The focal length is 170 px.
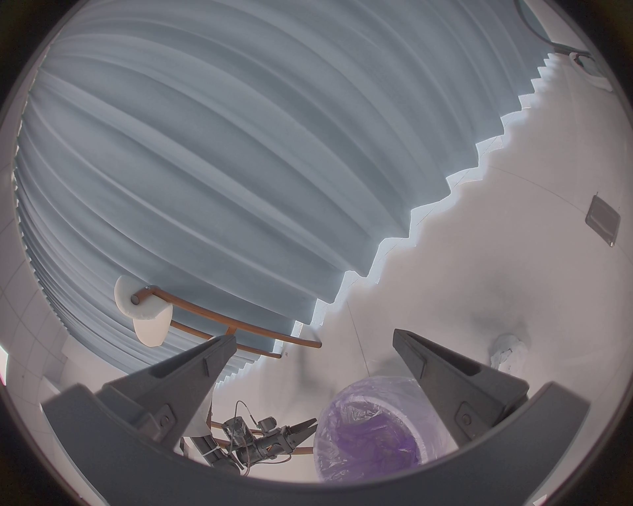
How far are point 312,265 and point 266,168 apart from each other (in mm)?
379

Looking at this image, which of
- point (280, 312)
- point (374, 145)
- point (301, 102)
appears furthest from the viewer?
point (280, 312)

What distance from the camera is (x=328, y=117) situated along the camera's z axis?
0.378 meters

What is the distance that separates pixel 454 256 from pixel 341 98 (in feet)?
1.709

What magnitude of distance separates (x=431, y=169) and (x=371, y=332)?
0.552 metres

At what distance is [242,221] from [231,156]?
0.202 metres

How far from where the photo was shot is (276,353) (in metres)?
0.896

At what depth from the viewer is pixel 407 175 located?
0.471 metres

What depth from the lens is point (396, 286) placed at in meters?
0.541

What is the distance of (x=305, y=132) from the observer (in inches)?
13.82

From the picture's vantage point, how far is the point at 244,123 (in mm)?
366

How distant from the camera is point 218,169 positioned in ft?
1.188

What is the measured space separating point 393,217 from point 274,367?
968 mm

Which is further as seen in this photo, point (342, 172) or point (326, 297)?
point (326, 297)

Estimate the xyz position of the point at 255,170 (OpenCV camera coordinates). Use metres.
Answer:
(-0.161, -0.217, 0.413)

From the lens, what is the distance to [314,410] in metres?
0.503

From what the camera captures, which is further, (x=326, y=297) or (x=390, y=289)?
(x=326, y=297)

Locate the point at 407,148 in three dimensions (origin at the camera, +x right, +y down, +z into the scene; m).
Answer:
(0.253, -0.291, 0.398)

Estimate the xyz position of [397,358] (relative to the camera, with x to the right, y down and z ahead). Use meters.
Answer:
(0.236, 0.305, 0.422)

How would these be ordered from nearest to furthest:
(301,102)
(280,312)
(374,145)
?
(301,102), (374,145), (280,312)

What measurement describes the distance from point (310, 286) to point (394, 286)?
308 millimetres

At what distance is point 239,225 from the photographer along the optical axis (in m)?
0.512

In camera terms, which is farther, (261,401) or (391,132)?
(261,401)
